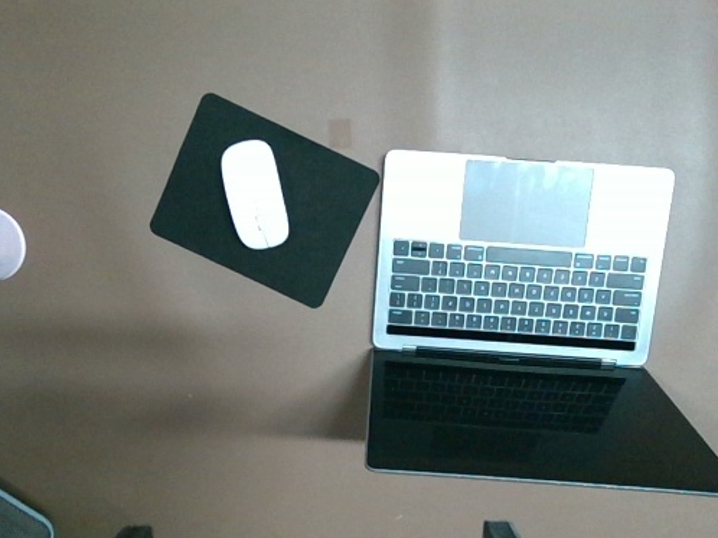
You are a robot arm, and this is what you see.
Question: If the mouse and the laptop were packed into a tray keeping their left-to-right order from the photo, which end would the laptop go in, right or left?
Answer: right

Question: Suppose a caption reads 'the mouse appears on the right side of the laptop'. Is the caption in error?
Answer: yes

